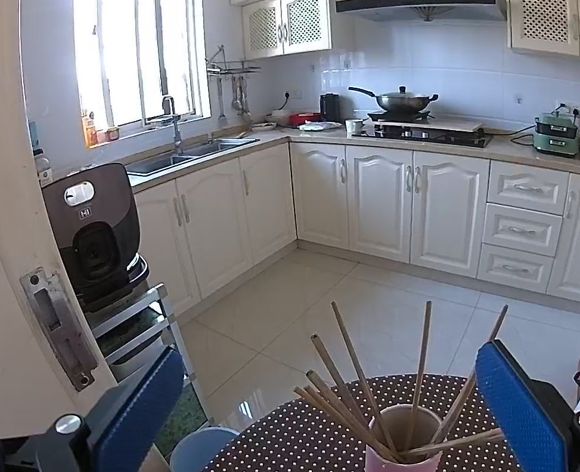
Which is farther out, the blue stool @ (202, 447) or the strike plate @ (56, 328)?

The blue stool.

Which is farther out, the spot at (237, 102) or the spot at (83, 401)?

The spot at (237, 102).

Which is farther out, the spot at (330, 106) or the spot at (60, 363)?

The spot at (330, 106).

Depth to the spot at (347, 270), please.

Roughly 2.11 metres.

distance from camera to the spot at (551, 110)?

Roughly 1.59 metres.

depth of the spot at (489, 46)

Roughly 1.68 metres.

